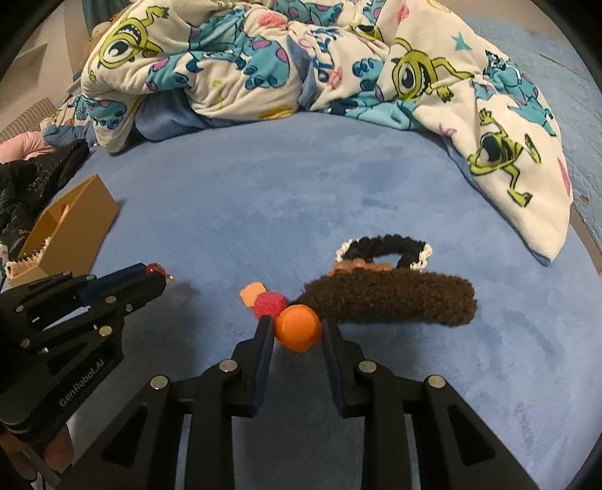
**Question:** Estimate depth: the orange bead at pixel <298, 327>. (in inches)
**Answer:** 4.7 inches.

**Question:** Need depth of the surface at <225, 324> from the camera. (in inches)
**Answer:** 6.4 inches.

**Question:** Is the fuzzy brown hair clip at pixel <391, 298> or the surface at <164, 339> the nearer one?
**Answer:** The fuzzy brown hair clip at pixel <391, 298>.

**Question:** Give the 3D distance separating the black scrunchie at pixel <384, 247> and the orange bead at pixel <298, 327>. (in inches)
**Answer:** 3.9 inches.

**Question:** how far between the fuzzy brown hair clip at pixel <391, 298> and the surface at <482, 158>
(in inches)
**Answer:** 10.6 inches.

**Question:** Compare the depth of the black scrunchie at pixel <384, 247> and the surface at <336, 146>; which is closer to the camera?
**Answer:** The black scrunchie at pixel <384, 247>.

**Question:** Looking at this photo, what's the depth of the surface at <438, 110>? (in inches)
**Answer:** 10.6 inches.

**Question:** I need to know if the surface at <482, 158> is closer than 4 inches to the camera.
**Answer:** No.

